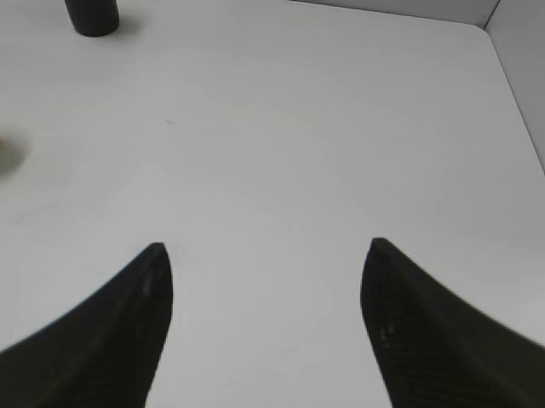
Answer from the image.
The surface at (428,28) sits 597 mm from the camera.
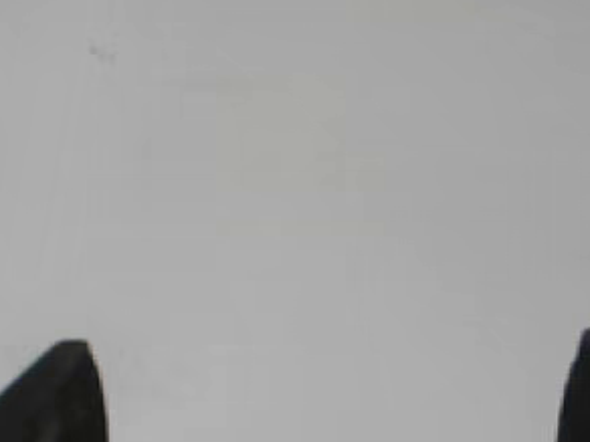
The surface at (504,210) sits 401 mm from the camera.
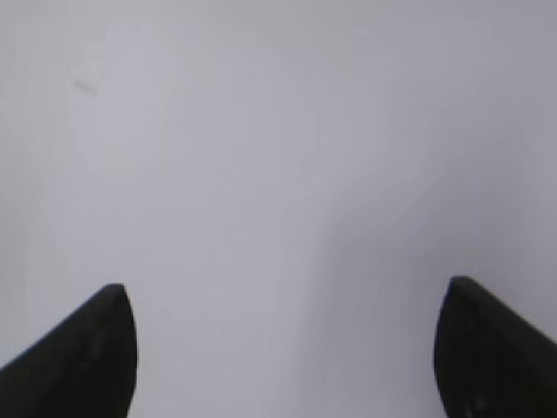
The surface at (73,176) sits 351 mm from the camera.
